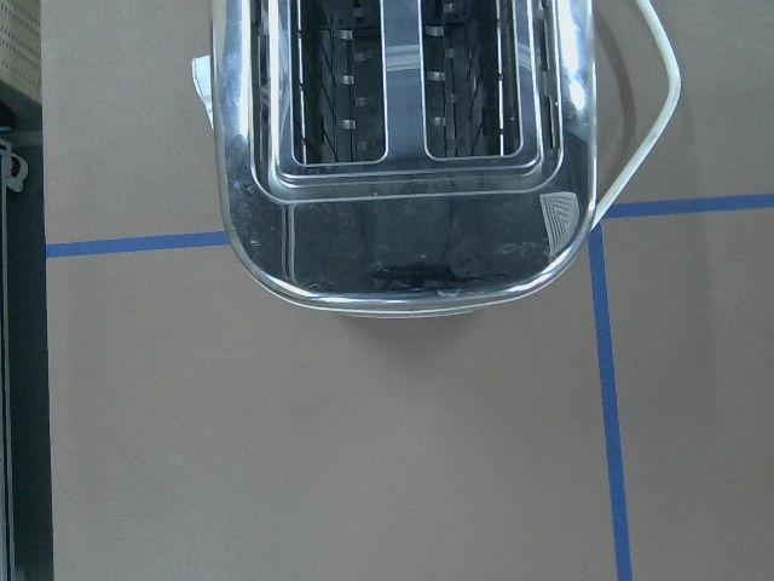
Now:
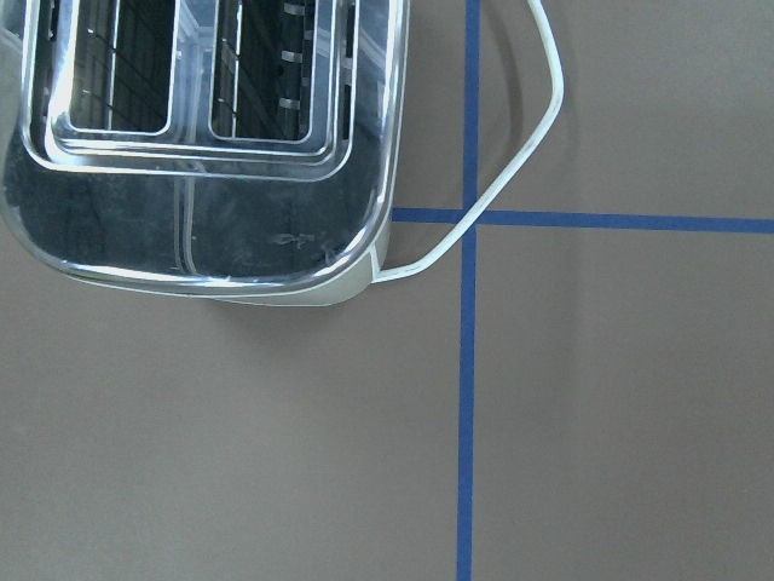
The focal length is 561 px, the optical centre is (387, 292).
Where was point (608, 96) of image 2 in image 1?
[718, 81]
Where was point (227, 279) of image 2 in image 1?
[457, 292]
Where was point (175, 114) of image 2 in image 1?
[393, 141]
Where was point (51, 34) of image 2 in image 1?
[261, 79]
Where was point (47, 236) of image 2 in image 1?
[284, 267]
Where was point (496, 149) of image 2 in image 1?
[612, 144]
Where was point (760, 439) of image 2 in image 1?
out of view
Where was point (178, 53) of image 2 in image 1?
[389, 87]
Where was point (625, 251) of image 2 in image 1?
[752, 231]
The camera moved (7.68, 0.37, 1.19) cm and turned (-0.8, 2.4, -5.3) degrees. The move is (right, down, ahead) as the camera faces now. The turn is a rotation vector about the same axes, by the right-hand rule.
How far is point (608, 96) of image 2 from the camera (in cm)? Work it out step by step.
In image 1: (718, 81)
Lens distortion: small
Without the rotation = (718, 81) rotated by (0.8, -2.4, 5.3) degrees = (706, 107)
Disparity in x = 706 - 608 = 98 px
Pixels from centre = 706 - 387 = 319 px
Depth = (focal length * move right - pixels from centre * move ahead) / disparity = (561 * 7.68 - 319 * 1.19) / 98 = (4308.48 - 379.61) / 98 = 3928.87 / 98 = 40.1 cm
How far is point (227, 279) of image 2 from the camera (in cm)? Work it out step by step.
In image 1: (457, 292)
Lens distortion: small
Without the rotation = (457, 292) rotated by (0.8, -2.4, 5.3) degrees = (433, 290)
Disparity in x = 433 - 227 = 206 px
Pixels from centre = 433 - 387 = 46 px
Depth = (focal length * move right - pixels from centre * move ahead) / disparity = (561 * 7.68 - 46 * 1.19) / 206 = (4308.48 - 54.74) / 206 = 4253.74 / 206 = 20.6 cm
